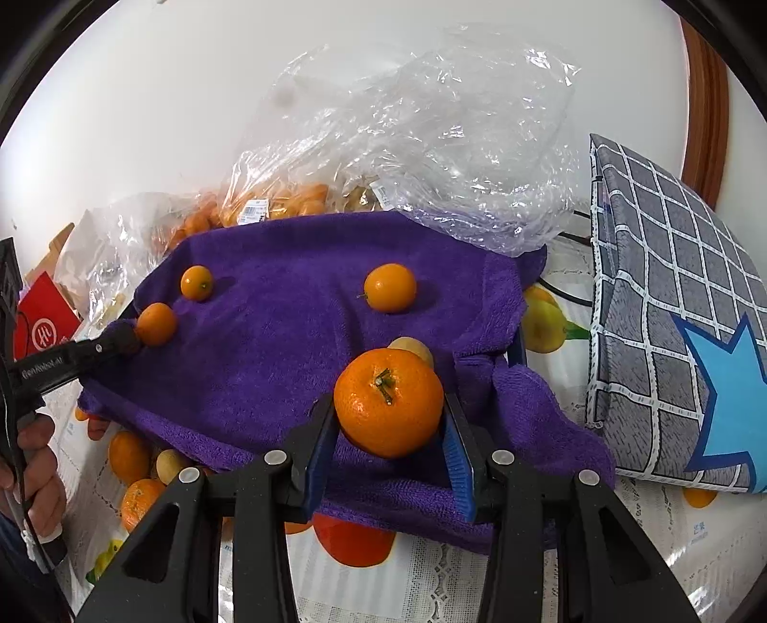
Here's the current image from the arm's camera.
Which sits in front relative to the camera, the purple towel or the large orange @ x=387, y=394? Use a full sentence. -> Between the purple towel and the large orange @ x=387, y=394, the lens is nearest to the large orange.
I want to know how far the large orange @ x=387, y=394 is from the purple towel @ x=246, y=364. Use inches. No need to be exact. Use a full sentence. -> A straight line from the large orange @ x=387, y=394 to the purple towel @ x=246, y=364 would be 5 inches long.
